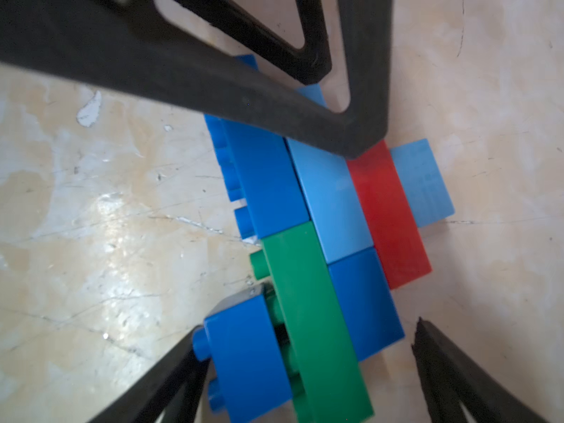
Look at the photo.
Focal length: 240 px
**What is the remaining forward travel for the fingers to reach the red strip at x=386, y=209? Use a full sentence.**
Moving straight along its axis, the tool tip reaches the level of the red strip at x=386, y=209 after 0.018 m.

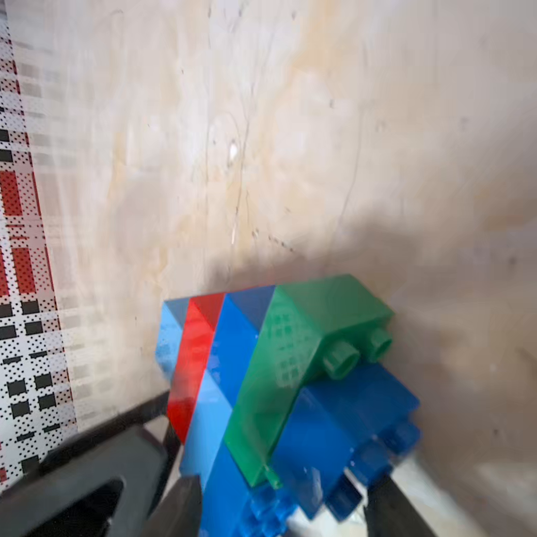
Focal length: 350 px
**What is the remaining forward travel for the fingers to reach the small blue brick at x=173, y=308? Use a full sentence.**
Moving straight along its axis, the tool tip reaches the level of the small blue brick at x=173, y=308 after 0.073 m.

